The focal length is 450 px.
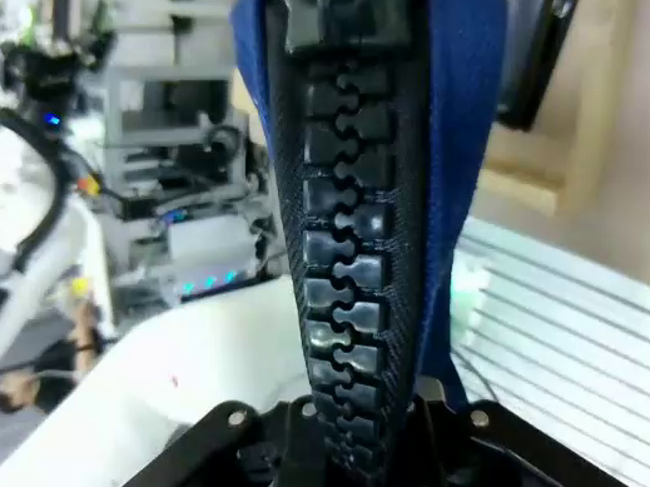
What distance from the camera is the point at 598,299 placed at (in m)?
0.44

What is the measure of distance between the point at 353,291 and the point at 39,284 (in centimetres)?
54.7

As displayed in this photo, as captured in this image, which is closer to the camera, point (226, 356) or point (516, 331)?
point (226, 356)

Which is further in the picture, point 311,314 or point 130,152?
point 130,152

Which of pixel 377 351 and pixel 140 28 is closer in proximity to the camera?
pixel 377 351

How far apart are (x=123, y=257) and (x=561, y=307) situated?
2052mm

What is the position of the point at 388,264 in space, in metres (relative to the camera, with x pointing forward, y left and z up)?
(0.074, -0.010, -0.003)

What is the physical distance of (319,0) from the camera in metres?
0.07

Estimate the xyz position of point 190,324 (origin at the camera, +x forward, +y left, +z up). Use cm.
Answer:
(39.2, 12.0, -7.3)

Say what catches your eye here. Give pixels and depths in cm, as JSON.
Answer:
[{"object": "black stapler", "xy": [536, 46], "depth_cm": 28.2}]

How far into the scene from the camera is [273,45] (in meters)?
0.08

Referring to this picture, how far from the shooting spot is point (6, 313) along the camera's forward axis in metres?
0.45

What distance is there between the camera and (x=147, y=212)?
1900 millimetres

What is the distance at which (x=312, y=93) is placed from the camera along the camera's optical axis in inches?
2.90

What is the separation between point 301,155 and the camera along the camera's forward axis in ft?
0.25

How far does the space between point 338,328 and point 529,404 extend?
549mm

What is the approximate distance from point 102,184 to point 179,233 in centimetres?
49.8

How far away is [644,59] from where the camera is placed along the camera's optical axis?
0.24m
